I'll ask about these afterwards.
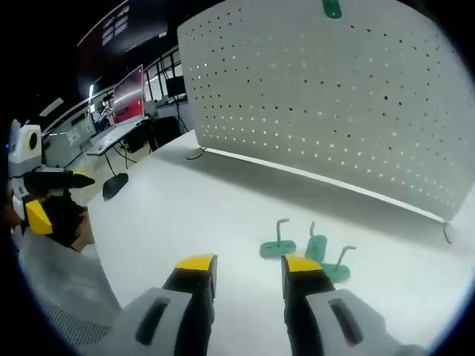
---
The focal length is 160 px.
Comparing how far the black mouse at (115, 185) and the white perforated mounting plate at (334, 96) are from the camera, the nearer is the white perforated mounting plate.
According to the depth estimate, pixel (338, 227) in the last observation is 7.7 inches from the camera.
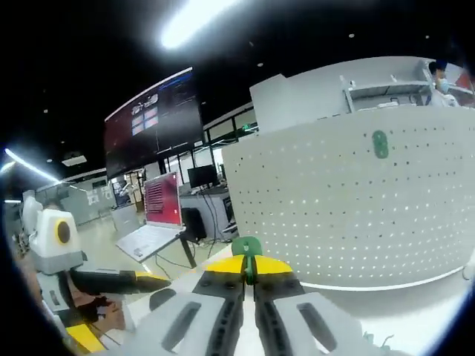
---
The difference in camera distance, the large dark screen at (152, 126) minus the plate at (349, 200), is 11.9 inches.
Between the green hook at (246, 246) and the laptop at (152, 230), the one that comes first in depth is the green hook.
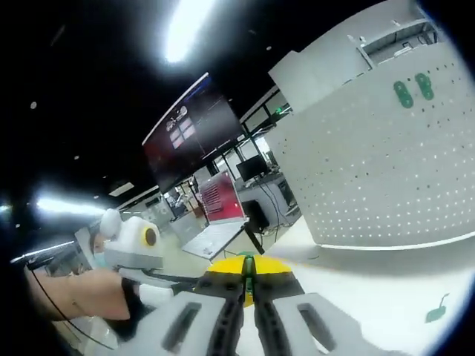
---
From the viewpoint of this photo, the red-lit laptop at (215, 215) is 33.1 inches away.
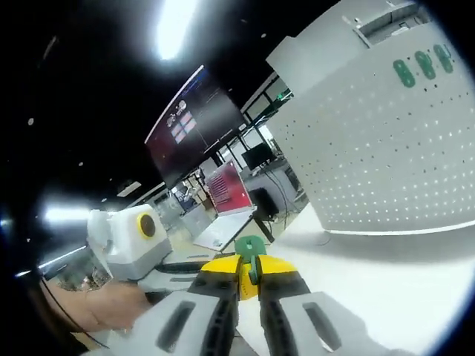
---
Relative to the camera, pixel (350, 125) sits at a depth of 8.9 inches.
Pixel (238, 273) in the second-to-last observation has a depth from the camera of 3.0 inches.
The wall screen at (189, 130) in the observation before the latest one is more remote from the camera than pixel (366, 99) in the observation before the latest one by 18.2 inches.
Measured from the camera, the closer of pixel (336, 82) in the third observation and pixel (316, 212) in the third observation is pixel (316, 212) in the third observation.
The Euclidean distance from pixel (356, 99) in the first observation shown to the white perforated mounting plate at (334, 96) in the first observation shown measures 1.3 inches.
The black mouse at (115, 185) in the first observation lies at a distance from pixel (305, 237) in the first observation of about 18.3 inches.
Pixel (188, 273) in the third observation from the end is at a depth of 17.8 inches.
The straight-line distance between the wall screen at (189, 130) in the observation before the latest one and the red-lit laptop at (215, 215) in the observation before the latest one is 18.4 inches.
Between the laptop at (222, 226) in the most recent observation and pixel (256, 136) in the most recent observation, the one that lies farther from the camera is pixel (256, 136) in the most recent observation.
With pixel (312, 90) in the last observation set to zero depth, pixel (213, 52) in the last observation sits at 59.3 inches.
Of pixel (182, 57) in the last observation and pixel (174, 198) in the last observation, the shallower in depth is pixel (182, 57) in the last observation.
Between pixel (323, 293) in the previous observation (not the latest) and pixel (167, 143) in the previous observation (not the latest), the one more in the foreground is pixel (323, 293) in the previous observation (not the latest).
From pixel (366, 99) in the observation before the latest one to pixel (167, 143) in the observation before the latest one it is 31.7 inches.
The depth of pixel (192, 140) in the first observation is 20.2 inches.
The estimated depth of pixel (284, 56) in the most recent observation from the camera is 82.9 inches.
